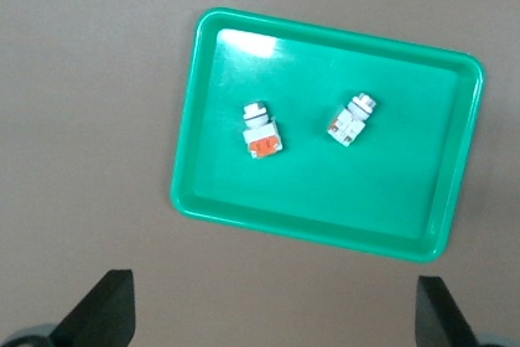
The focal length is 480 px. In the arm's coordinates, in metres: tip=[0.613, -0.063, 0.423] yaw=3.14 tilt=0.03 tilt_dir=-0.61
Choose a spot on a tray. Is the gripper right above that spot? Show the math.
Tray: pixel (315, 234)
Spot straight below the gripper: (308, 148)
Gap right in the picture ≈ 0.006 m
Gap up in the picture ≈ -0.102 m
Picture right, in the arm's axes = (cos(yaw), sin(yaw)) = (cos(3.14), sin(3.14)) = (-1.000, 0.002)
Picture up, in the arm's axes = (-sin(yaw), cos(yaw)) = (-0.002, -1.000)
Move = gap right · picture right + gap up · picture up = 0.006 · (-1.000, 0.002) + (-0.102) · (-0.002, -1.000) = (-0.006, 0.102) m
Target = tip + move = (0.613, -0.063) + (-0.006, 0.102) = (0.607, 0.039) m
Length of the move = √((-0.006)² + 0.102²) = 0.102 m
Lined up (within 0.02 m)? 0.102 ≥ 0.02, so no
